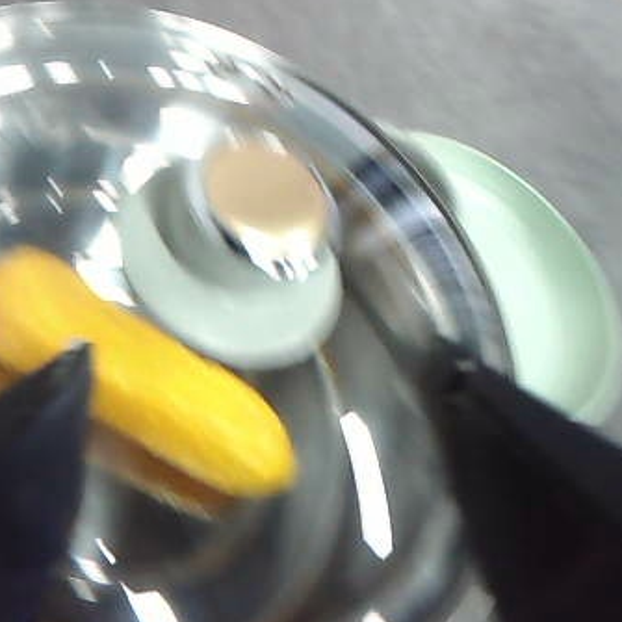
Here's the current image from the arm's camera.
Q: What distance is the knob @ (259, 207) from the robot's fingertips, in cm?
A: Roughly 11.1 cm
